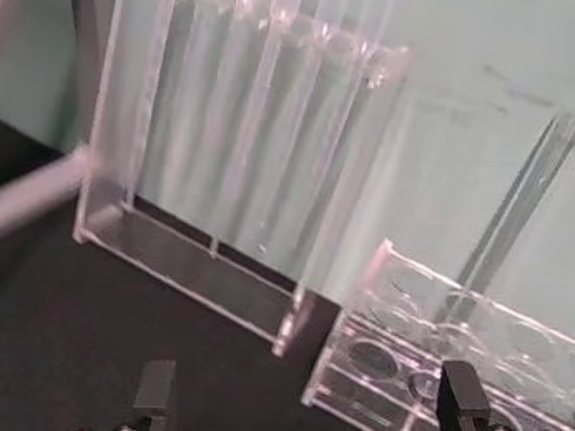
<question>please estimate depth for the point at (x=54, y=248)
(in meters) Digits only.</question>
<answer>0.404</answer>
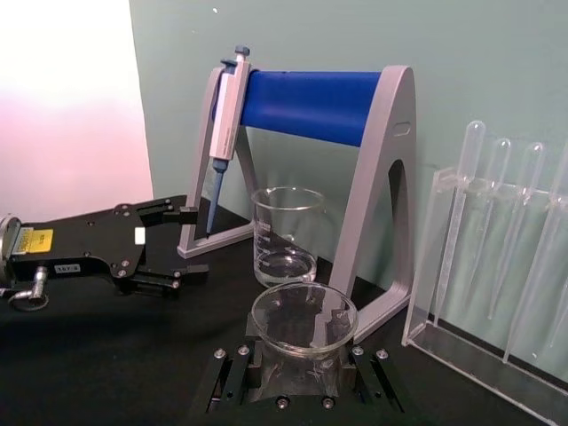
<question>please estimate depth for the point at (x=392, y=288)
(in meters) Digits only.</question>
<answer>0.430</answer>
